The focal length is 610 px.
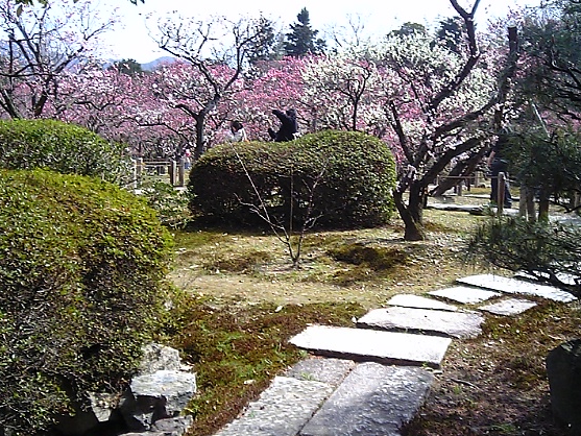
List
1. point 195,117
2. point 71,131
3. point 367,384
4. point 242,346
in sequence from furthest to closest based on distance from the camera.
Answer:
point 195,117, point 71,131, point 242,346, point 367,384

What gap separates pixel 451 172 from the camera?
518 inches

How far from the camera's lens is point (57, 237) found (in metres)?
2.36

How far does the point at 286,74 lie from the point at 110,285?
51.6ft

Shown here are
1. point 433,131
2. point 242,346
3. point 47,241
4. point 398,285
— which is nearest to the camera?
point 47,241

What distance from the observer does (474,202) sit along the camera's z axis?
11943 mm

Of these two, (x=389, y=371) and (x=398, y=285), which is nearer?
(x=389, y=371)

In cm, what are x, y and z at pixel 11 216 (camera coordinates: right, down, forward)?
(-101, -1, 218)

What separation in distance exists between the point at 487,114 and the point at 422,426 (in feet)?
13.9

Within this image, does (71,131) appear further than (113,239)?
Yes

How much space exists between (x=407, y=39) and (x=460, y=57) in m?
1.04

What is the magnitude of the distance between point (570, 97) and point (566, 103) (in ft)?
0.16

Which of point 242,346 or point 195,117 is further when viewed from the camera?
point 195,117

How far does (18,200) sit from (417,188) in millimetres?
5105

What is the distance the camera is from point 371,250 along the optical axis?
6.12 m

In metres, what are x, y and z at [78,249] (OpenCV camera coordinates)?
(-0.87, 0.13, 2.49)

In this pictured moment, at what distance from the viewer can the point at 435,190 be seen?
40.1 feet

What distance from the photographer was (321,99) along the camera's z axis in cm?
1220

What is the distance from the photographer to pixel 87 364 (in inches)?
103

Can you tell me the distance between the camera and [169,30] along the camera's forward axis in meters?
14.3

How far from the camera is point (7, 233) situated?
2.12 metres

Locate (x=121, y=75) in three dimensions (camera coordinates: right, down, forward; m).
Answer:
(-5.27, -4.44, 18.85)

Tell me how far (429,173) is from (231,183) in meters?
2.51
